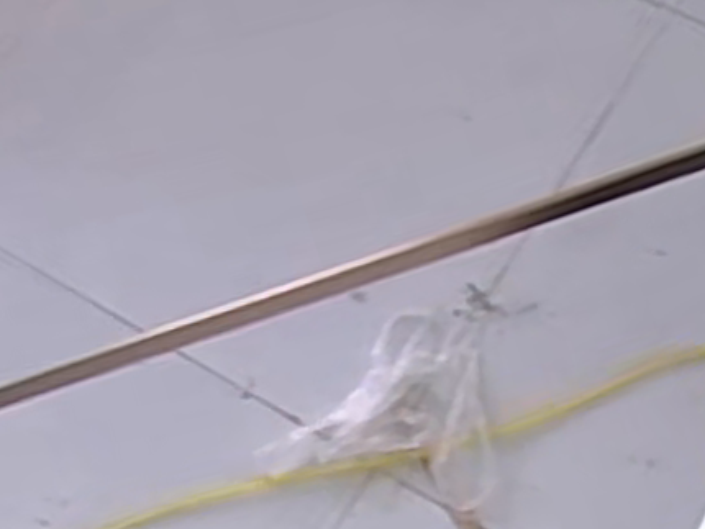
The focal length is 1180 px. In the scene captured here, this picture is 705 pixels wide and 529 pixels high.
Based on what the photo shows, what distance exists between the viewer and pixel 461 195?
1.683m

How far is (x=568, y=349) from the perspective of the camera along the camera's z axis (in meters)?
1.449

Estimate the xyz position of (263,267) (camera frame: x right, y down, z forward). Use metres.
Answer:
(-0.127, 0.005, 1.708)

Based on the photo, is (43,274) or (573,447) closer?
(573,447)

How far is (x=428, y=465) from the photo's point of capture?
139.3cm

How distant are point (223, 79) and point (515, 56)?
0.428m

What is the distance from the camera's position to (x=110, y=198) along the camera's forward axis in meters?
1.703

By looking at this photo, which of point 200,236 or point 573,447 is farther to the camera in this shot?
point 200,236

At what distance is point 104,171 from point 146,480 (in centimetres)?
48.5

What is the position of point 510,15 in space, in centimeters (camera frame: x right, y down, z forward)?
(23.2, -36.6, 173.2)

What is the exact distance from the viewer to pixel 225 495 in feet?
4.597

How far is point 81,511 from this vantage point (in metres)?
1.433

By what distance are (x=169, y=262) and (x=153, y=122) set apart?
21.3 cm

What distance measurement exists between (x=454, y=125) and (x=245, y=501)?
0.605m

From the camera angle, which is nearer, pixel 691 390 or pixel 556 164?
pixel 691 390

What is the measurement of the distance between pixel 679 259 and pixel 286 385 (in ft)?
1.717

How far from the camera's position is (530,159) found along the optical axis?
165.2 centimetres

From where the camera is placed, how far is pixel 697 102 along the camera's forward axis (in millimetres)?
1631

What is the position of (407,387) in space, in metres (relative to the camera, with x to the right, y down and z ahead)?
(0.066, 0.149, 1.423)

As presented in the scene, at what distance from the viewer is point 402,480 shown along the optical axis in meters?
1.382

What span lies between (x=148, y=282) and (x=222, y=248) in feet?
0.371
